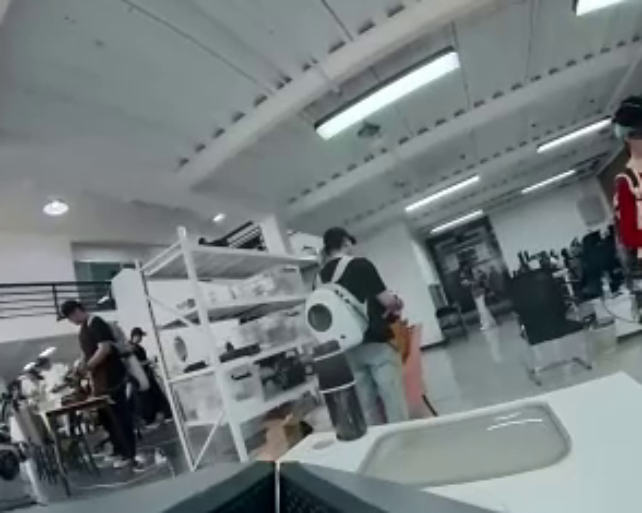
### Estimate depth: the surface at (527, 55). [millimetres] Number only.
2934

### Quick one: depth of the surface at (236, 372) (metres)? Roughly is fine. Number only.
2.30

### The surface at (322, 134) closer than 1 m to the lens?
No

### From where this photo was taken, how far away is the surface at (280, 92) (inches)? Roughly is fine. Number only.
100

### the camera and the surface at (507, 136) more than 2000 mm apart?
Yes

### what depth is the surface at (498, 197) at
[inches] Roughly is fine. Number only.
216

